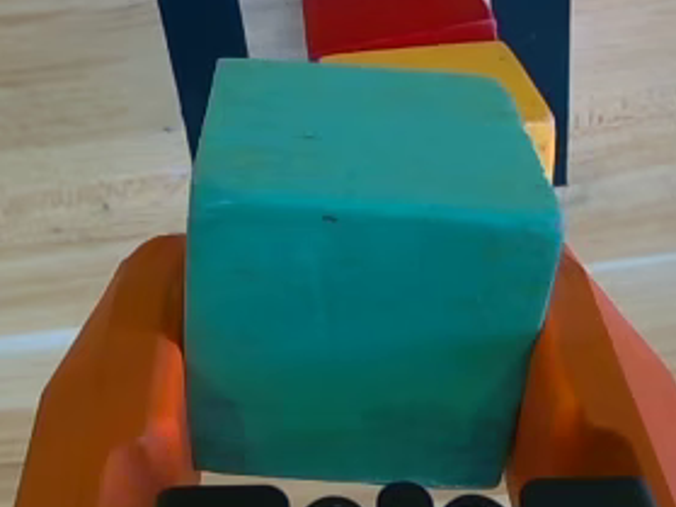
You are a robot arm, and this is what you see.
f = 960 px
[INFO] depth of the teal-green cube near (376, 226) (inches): 4.0
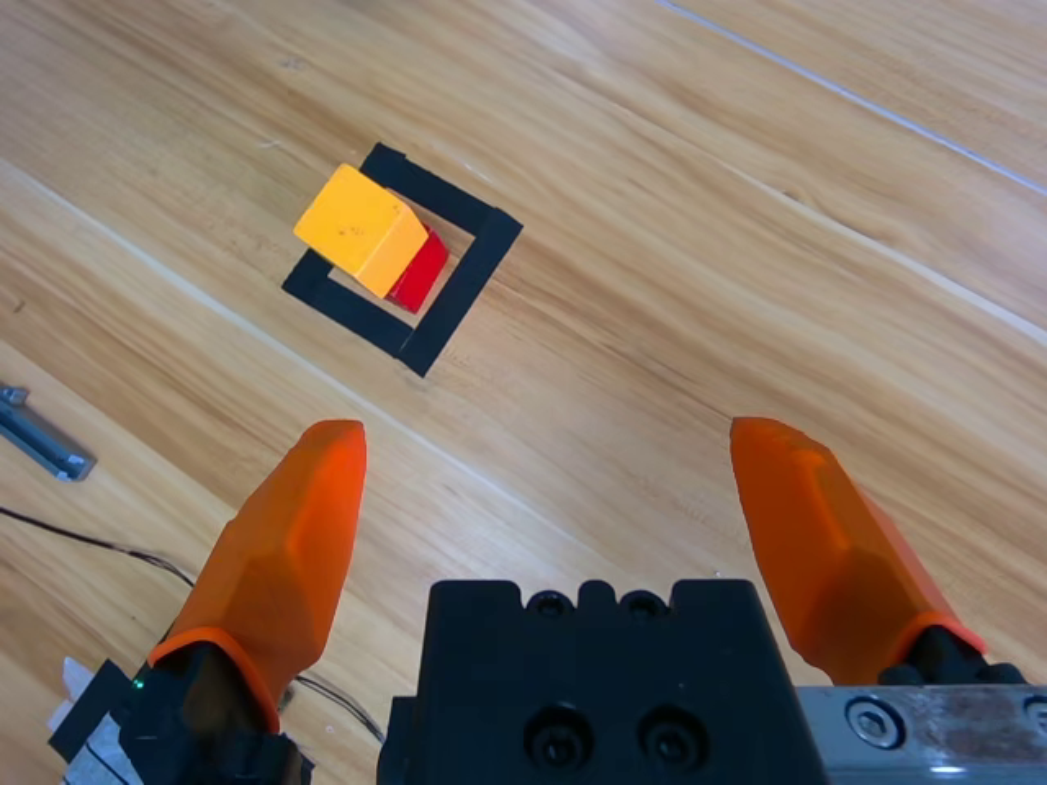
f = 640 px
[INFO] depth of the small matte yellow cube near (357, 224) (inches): 11.2
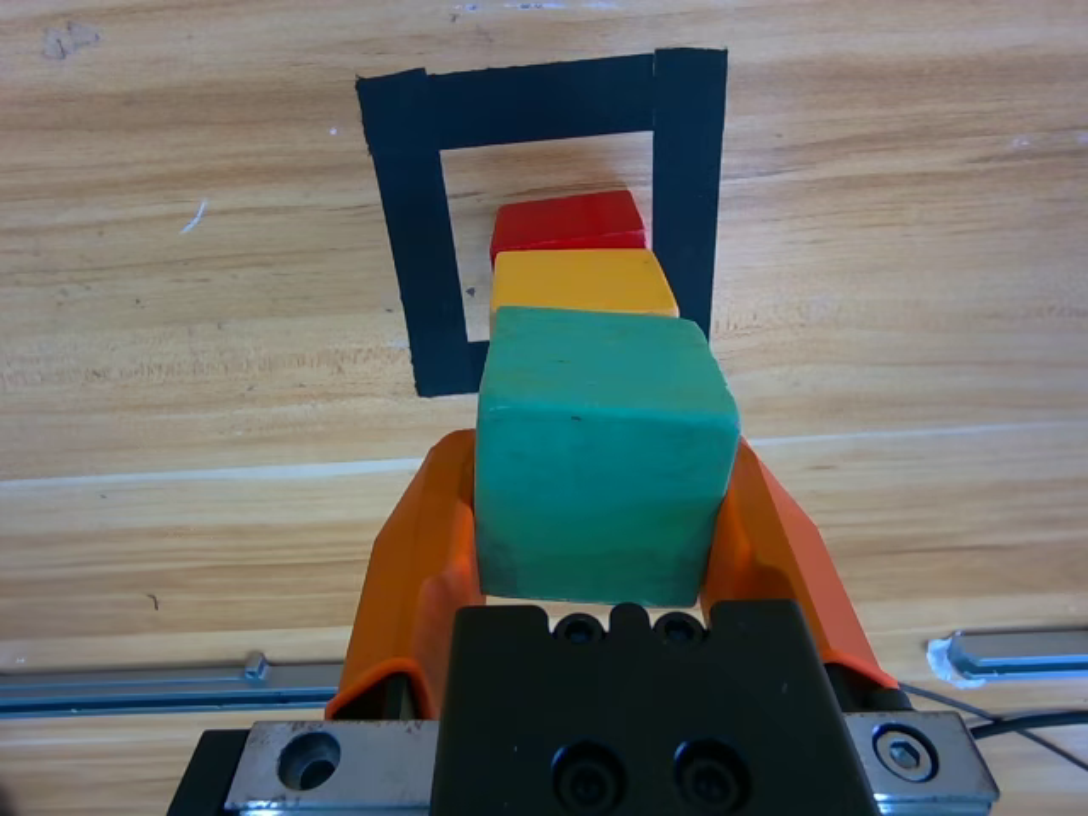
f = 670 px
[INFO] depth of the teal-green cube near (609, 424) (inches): 4.0
